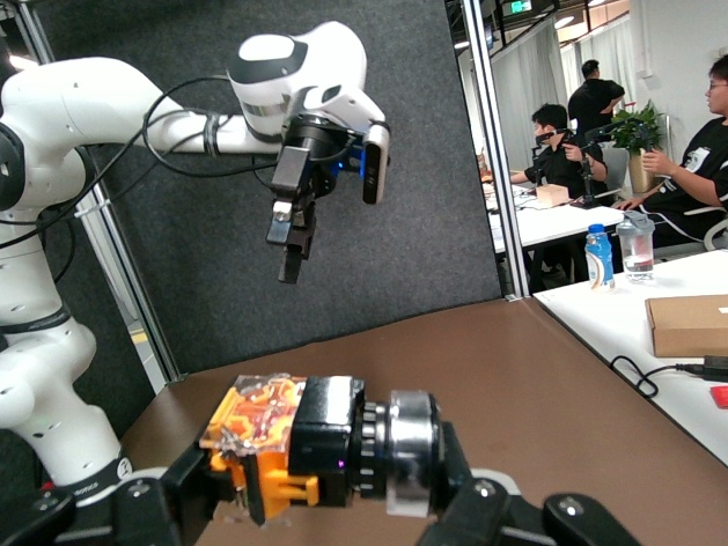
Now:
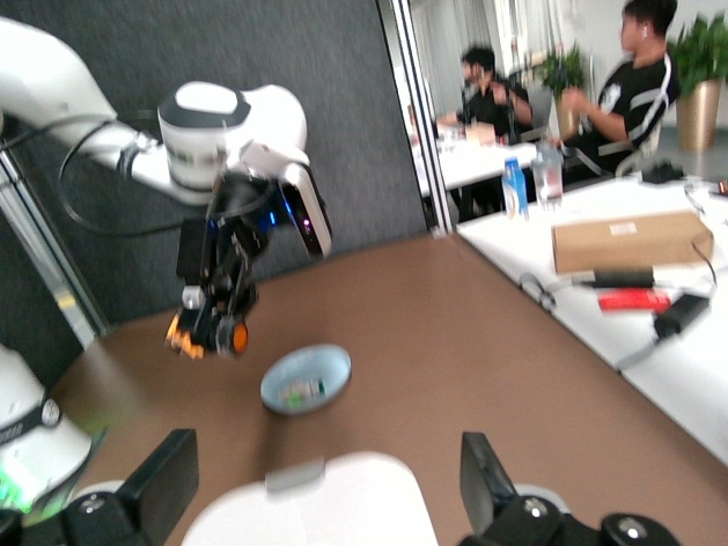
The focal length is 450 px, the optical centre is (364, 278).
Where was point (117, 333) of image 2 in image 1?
[187, 381]
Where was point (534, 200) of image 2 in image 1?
[620, 270]
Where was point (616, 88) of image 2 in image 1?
[703, 149]
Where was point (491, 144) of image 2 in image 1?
[564, 205]
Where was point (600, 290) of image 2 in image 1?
[712, 381]
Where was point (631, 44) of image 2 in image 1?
[720, 107]
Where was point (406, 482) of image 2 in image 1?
out of view
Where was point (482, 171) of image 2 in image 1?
[557, 231]
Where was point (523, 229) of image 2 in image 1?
[611, 301]
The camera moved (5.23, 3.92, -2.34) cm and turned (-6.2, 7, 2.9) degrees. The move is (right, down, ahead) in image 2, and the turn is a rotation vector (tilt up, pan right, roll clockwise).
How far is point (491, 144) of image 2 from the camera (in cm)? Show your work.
Match in image 1: (564, 205)
Lens distortion: small
Without the rotation = (564, 205) rotated by (6.2, -7, -2.9) degrees = (500, 150)
Disparity in x = 500 - 491 = 9 px, too small to triangulate
Estimated depth ≈ 267.9 cm
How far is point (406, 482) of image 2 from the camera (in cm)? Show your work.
Match in image 1: out of view, so can't triangulate
Estimated depth ≈ 42.6 cm
